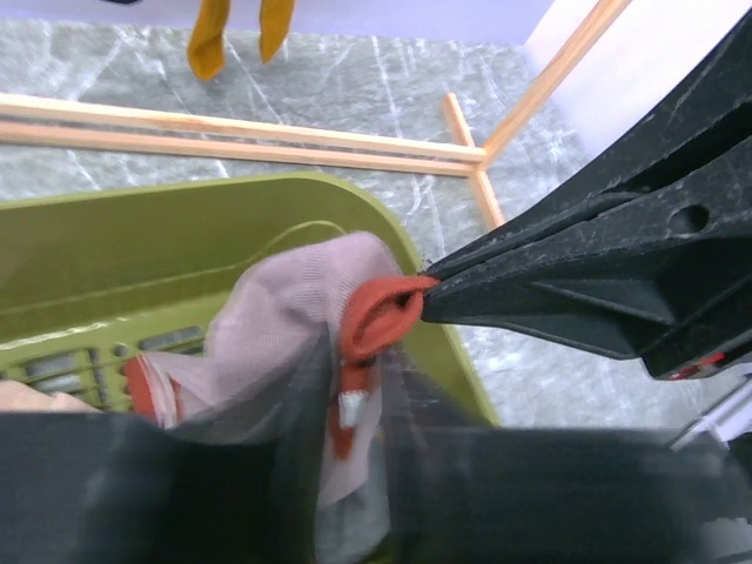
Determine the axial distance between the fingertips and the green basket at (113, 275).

13.2 cm

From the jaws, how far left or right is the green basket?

left: 18.5 cm

